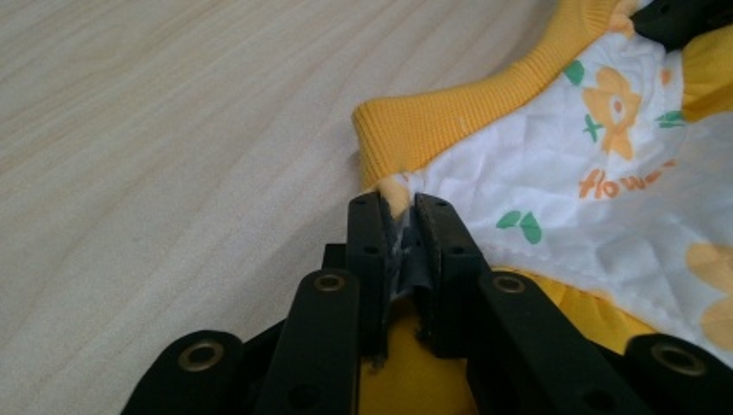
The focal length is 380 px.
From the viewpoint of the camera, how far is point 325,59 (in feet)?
0.428

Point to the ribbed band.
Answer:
[448, 130]

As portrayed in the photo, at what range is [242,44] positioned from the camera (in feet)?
0.424

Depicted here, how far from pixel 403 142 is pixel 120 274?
8.4 centimetres

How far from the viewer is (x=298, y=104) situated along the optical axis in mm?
124

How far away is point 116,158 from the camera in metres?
0.112

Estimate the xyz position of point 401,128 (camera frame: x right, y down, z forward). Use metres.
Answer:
(0.009, -0.020, 0.096)

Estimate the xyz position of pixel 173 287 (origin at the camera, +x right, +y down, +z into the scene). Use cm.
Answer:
(-5.2, 2.2, 10.2)

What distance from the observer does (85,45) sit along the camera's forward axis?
123mm

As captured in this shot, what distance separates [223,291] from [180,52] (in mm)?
82

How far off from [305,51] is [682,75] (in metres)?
0.119

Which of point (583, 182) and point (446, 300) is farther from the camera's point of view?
point (583, 182)

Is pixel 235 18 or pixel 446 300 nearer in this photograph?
pixel 446 300

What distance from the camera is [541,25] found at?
0.477ft

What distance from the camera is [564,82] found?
9.8 centimetres

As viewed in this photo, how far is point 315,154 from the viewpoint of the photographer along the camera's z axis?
118 mm

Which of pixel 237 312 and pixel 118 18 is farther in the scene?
pixel 118 18
